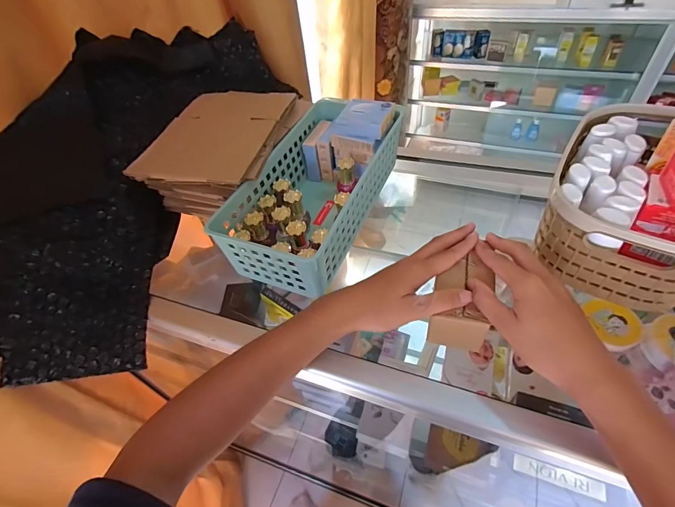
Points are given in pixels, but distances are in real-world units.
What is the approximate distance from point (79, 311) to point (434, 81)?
1737 millimetres

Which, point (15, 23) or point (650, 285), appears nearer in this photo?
point (650, 285)

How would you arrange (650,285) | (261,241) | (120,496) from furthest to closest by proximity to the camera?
(261,241) → (650,285) → (120,496)

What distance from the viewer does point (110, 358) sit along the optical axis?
394 millimetres

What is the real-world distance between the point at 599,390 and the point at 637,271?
0.446 ft

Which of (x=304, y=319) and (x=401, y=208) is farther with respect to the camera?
(x=401, y=208)

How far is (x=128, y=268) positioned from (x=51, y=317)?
91 millimetres

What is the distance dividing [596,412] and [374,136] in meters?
0.361

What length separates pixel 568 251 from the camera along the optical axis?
0.351 meters

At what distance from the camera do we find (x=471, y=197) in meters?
1.847

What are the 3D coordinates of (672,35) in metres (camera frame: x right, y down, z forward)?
(1.154, -0.750, 1.231)

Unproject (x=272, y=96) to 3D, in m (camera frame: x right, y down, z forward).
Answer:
(-0.102, -0.246, 0.558)

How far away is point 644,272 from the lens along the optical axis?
12.53 inches

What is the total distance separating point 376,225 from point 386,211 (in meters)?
0.096

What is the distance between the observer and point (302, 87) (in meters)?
0.716

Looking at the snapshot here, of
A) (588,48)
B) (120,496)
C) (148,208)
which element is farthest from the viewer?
(588,48)

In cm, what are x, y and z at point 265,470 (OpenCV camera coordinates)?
(-24.5, 74.0, 121.8)

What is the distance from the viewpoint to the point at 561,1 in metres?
1.283

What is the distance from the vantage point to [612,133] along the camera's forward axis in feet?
1.287

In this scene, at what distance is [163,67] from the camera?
59.2 centimetres

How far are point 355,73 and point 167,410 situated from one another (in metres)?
1.086

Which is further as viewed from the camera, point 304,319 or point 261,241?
point 261,241

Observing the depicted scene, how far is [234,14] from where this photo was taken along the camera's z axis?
0.626 metres
